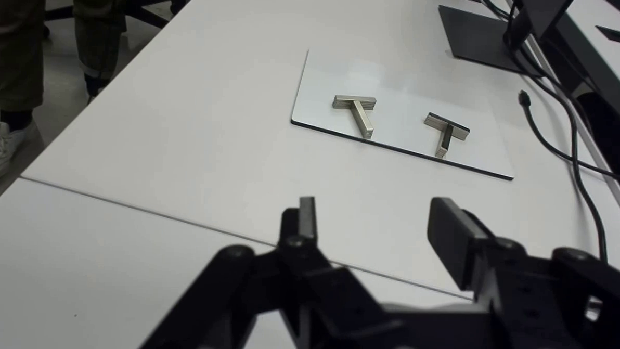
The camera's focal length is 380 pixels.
Relative to the camera, the surface at (594, 208) sits at a depth of 0.463 m.
Depth-wise, of the surface at (34, 260) and the white board at (397, 105), the nearer is the surface at (34, 260).
Along the camera's viewing axis, the surface at (39, 202) is 0.326 m out.
From the lens, the surface at (31, 340) is about 0.262 m away.
Given the surface at (219, 115) and the surface at (20, 297), the farther one from the lens is the surface at (219, 115).
